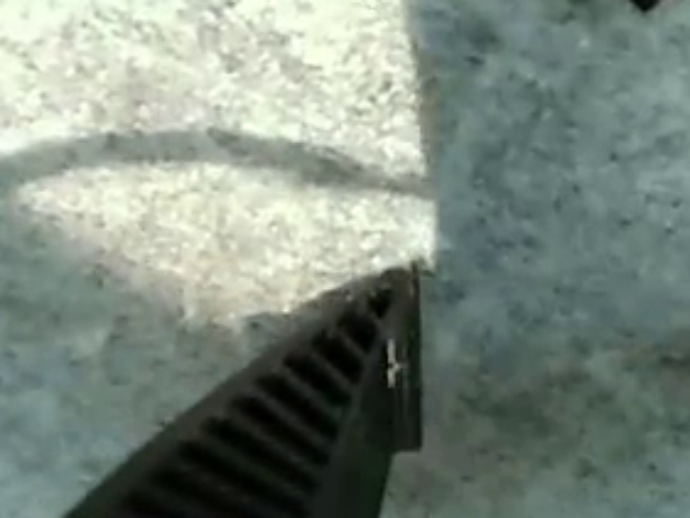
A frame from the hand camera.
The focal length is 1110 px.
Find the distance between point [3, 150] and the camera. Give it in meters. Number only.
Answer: 0.126
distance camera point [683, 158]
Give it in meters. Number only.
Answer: 0.108
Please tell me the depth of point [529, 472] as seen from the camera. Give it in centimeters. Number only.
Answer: 14.7
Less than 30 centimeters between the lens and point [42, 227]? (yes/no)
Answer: yes
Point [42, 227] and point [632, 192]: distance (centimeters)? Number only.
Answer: 6.7
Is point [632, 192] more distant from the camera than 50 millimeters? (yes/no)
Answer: yes
